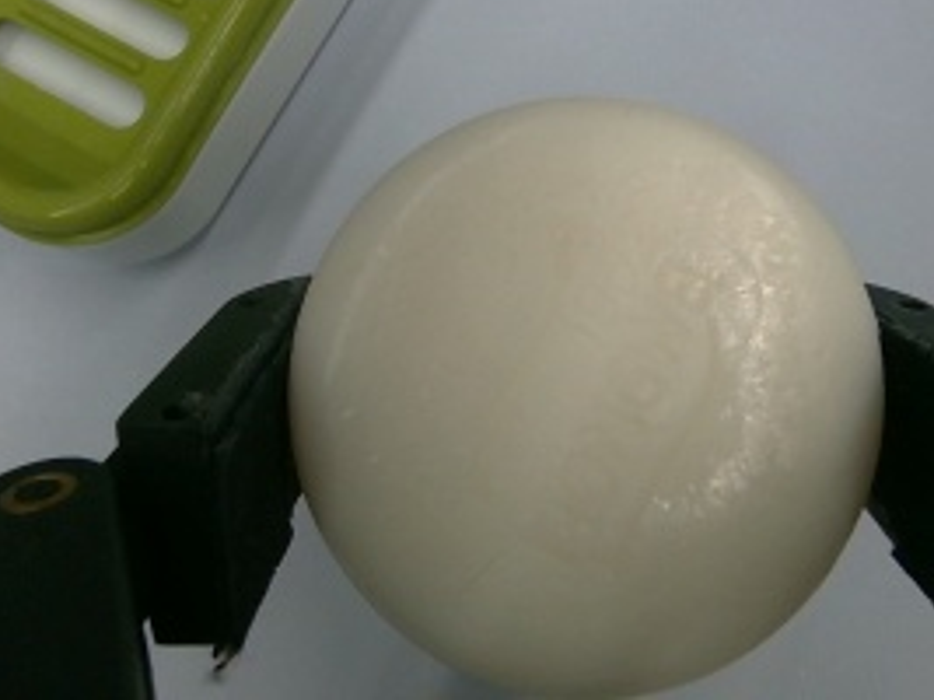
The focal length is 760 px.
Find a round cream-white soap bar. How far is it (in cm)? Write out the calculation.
Pixel: (589, 393)
Endpoints: (292, 399), (879, 399)
Span in pixels = 879 − 292 = 587 px
True span ≈ 6.1 cm
Distance = focal length × true span / span in pixels = 760 × 6.1 / 587 = 7.9 cm
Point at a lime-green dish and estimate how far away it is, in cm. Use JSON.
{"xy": [26, 8], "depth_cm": 16.7}
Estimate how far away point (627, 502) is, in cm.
7.2
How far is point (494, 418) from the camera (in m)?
0.074
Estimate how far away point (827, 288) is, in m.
0.078
